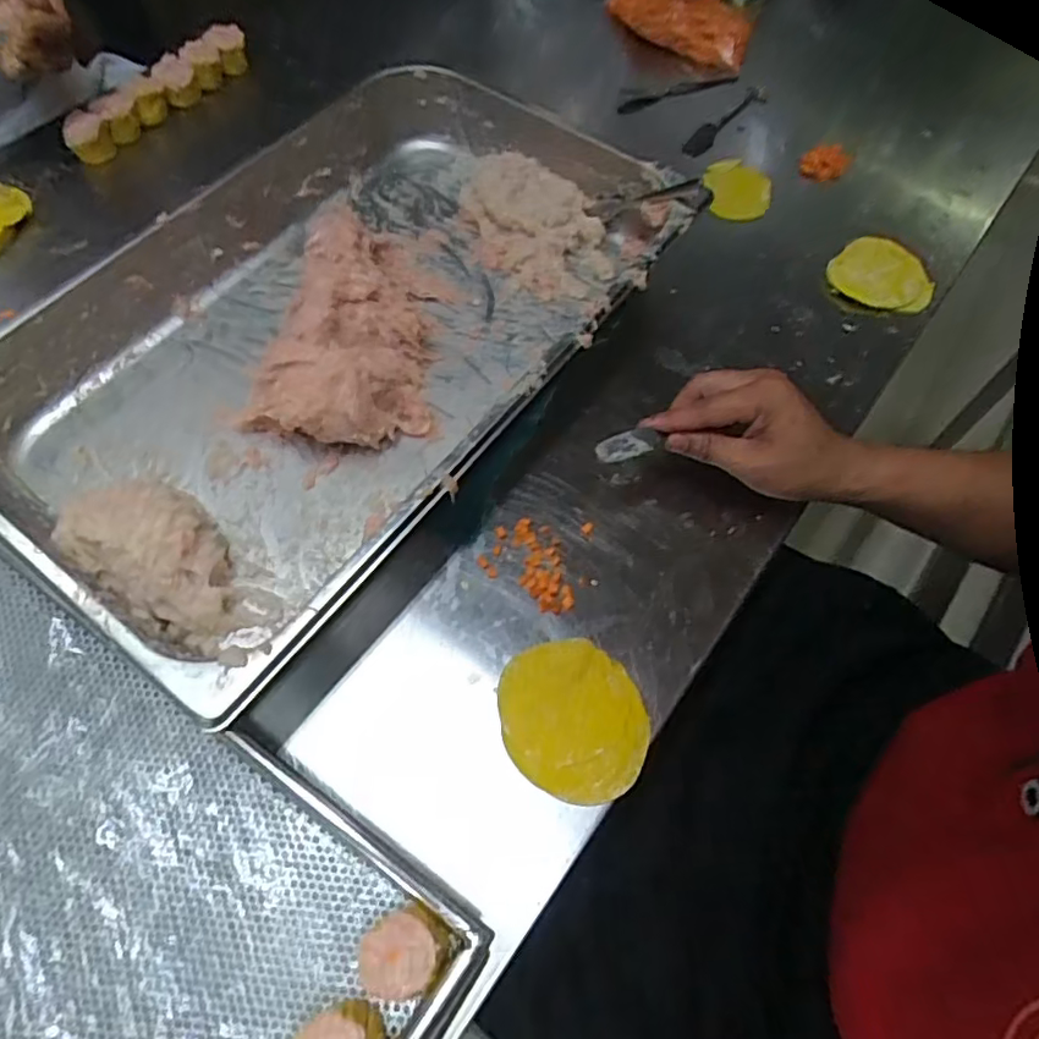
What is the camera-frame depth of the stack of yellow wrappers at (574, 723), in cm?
42.5
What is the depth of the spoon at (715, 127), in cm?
72.6
